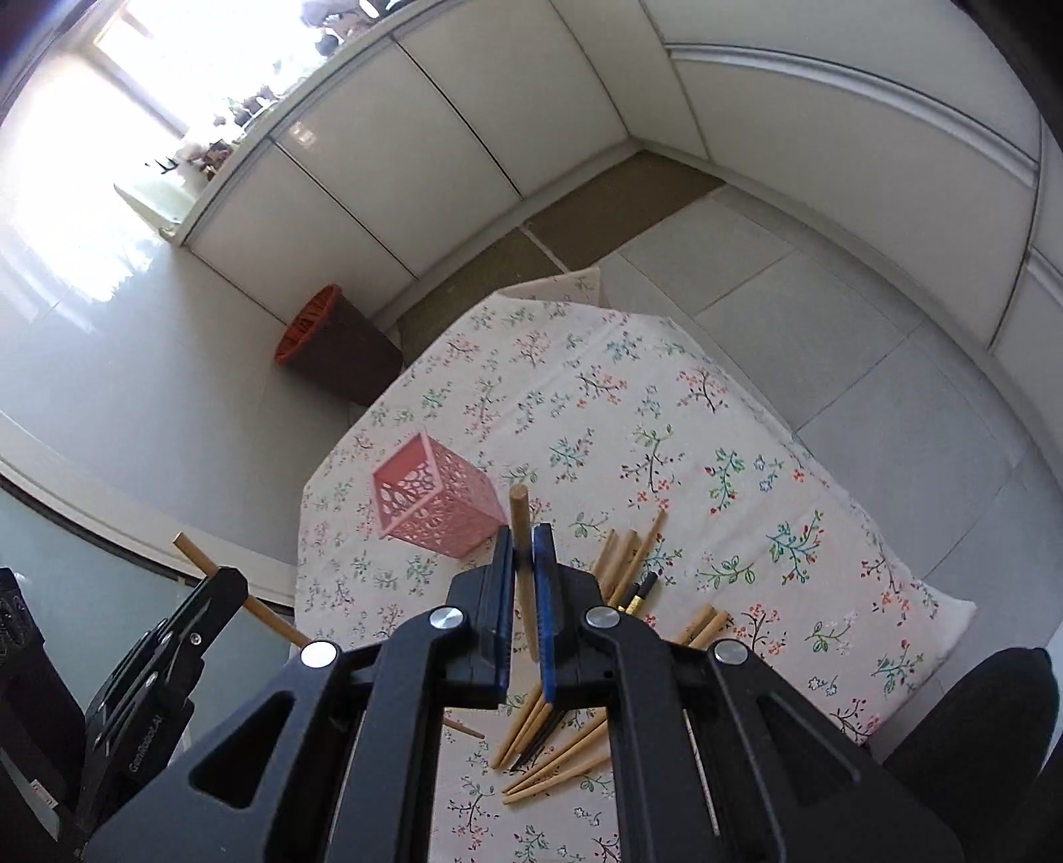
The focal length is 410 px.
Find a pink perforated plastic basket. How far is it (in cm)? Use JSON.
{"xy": [437, 502], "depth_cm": 32.6}
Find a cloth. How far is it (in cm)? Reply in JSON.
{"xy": [573, 399], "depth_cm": 41.5}
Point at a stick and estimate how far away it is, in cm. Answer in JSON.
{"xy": [518, 496], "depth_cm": 12.6}
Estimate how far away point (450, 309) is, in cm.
112.6
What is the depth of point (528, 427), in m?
0.43
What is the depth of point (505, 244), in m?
1.15
